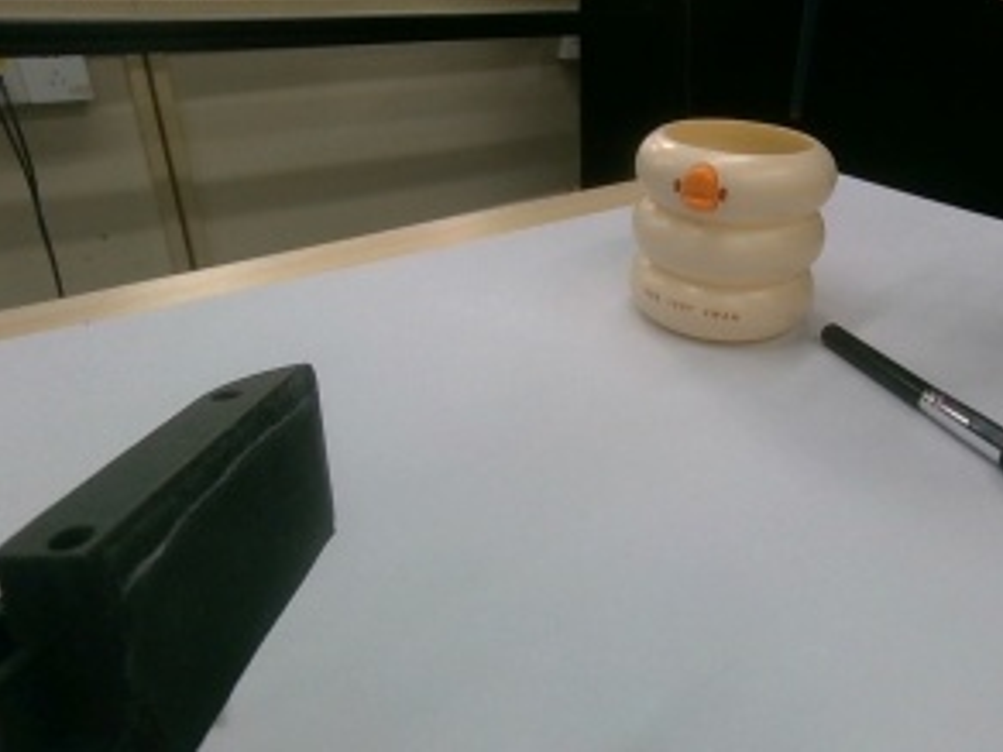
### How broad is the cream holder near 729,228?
Around 96 millimeters

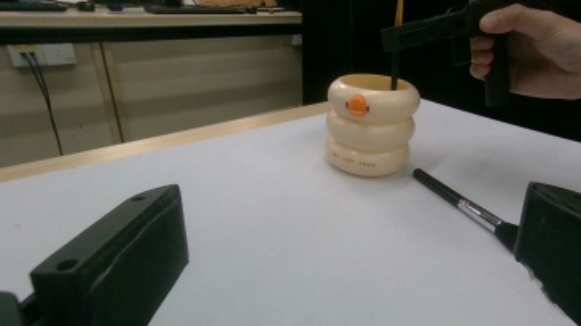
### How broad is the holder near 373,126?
Around 97 millimeters

